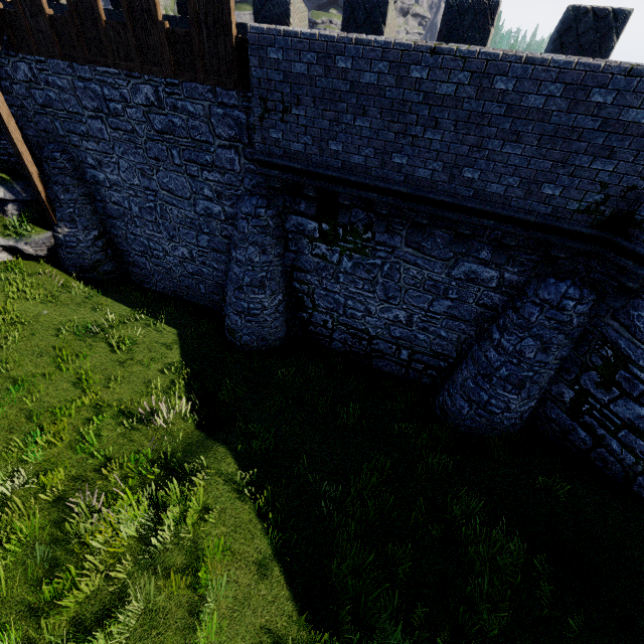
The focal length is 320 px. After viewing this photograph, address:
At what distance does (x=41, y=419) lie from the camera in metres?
8.01

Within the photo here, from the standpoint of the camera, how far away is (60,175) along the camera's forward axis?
11.8 m

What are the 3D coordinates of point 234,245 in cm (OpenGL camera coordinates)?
(-275, 243, -1018)

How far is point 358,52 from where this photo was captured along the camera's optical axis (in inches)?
245

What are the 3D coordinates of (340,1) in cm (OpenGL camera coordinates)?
(412, 7098, -7131)

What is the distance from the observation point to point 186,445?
26.9 ft

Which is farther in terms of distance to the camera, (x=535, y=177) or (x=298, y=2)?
(x=298, y=2)

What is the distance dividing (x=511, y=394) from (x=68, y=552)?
388 inches

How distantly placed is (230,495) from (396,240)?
728cm

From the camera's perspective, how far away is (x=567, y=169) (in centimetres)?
598

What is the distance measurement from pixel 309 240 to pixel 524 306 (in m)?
6.01

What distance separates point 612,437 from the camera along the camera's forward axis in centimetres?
741

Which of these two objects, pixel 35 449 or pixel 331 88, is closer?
pixel 331 88

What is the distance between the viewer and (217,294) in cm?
1306

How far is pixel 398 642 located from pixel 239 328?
28.5 ft

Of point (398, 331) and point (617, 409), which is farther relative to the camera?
point (398, 331)

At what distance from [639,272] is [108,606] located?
1078 cm

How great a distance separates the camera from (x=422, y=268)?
884 centimetres

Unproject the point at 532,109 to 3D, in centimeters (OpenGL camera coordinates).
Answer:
(373, 376, -569)

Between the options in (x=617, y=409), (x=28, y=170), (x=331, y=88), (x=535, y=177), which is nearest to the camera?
(x=535, y=177)

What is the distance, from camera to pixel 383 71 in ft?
20.5

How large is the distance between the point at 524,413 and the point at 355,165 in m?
7.65

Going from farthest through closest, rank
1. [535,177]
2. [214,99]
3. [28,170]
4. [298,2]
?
1. [28,170]
2. [298,2]
3. [214,99]
4. [535,177]
